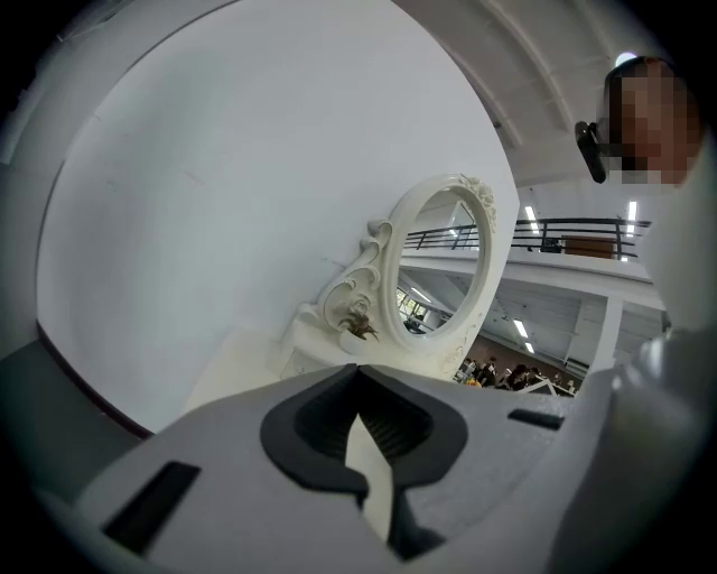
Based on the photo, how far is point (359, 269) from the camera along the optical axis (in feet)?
1.381

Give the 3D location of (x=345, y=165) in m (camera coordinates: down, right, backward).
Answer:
(-0.313, -0.031, -0.390)

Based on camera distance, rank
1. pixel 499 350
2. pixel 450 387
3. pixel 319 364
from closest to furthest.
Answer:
pixel 450 387 < pixel 319 364 < pixel 499 350

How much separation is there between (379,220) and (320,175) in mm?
188

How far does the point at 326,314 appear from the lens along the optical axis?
1.328ft

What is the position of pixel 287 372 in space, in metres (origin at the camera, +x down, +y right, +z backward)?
(0.167, -0.132, -0.284)

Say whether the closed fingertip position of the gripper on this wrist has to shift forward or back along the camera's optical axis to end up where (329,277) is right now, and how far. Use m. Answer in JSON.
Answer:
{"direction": "forward", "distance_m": 0.329}

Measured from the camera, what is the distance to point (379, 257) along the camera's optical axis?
43.7 centimetres

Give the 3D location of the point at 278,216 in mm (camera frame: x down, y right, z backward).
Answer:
(-160, -187, -363)

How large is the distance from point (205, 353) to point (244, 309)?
0.559 feet

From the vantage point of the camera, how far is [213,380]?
186mm

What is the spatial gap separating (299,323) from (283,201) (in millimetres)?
295

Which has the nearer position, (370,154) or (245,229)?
(245,229)

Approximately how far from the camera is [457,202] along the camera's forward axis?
57.0cm

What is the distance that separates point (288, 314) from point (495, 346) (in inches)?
289.92

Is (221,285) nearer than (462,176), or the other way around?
(221,285)

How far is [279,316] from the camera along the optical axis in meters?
0.405

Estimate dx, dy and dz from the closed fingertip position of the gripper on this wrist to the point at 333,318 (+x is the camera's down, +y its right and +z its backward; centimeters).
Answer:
(3.2, -6.8, -29.8)

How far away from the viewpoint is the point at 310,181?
371mm

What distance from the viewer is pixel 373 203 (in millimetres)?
437

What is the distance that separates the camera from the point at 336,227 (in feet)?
1.371

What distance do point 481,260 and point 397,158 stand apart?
563mm

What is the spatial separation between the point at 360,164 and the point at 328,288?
1.132 ft

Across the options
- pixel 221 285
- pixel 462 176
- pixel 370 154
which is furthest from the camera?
pixel 462 176

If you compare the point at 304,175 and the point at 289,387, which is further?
the point at 304,175

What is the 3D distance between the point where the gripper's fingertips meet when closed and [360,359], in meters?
0.294

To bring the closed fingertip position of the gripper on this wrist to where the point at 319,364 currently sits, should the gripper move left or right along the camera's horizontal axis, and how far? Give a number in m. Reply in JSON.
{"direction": "left", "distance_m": 0.079}
